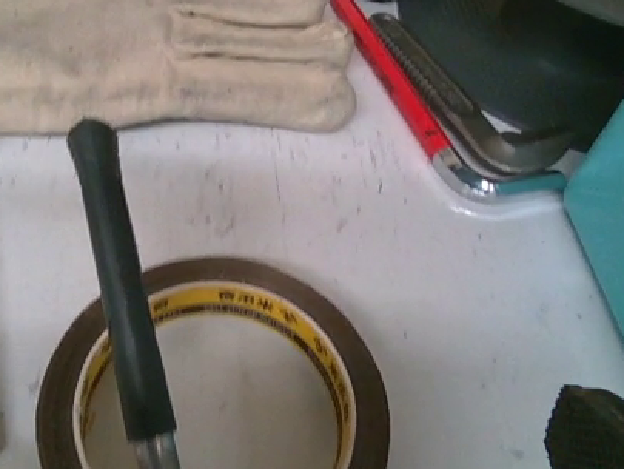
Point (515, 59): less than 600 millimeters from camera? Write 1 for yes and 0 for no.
1
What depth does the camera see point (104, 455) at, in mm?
Looks like 169 millimeters.
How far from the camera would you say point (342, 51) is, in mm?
The camera is 283 millimeters from point (342, 51).
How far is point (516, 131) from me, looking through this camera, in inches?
Close to 11.0 inches.
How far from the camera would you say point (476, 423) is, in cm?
20.3 centimeters from the camera.
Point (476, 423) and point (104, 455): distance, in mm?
Roughly 119 millimeters in a straight line.
